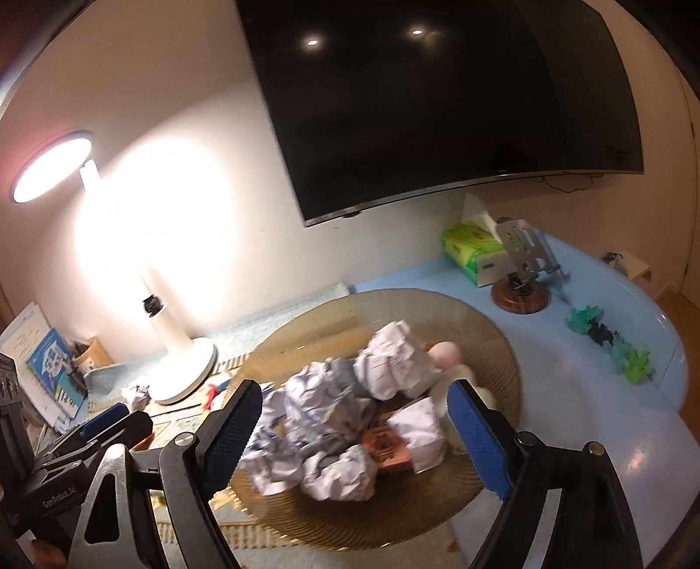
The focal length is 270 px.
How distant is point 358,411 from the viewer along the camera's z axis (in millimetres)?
210

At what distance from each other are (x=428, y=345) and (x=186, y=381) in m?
0.369

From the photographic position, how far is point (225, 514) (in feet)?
0.633

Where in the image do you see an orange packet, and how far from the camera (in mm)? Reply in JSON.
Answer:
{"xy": [385, 442], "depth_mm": 202}

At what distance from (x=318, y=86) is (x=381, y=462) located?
0.392 m

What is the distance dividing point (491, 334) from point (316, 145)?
10.98 inches

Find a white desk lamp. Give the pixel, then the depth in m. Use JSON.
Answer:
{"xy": [175, 350], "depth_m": 0.411}

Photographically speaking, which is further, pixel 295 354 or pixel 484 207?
pixel 484 207

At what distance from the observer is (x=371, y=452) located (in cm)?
19.7

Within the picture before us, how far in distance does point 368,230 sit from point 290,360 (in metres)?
0.263

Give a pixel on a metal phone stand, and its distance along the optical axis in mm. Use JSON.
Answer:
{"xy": [521, 272], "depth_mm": 293}

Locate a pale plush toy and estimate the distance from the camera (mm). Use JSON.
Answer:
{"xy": [446, 352], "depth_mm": 224}

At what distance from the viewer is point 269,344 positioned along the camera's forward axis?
298mm

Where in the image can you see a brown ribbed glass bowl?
(481,333)

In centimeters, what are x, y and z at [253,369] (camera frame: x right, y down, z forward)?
(-10.9, 6.5, 27.9)

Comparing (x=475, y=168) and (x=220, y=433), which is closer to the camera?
(x=220, y=433)

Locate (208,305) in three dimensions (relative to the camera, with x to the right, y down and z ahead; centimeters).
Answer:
(-27.5, -1.0, 46.2)

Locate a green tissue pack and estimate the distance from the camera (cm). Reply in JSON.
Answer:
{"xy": [473, 250], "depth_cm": 38.0}

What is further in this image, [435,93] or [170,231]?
[170,231]

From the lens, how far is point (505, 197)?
0.436 m

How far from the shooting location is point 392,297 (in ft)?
1.005

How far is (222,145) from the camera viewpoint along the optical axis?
328 millimetres

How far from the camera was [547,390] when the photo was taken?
217 mm
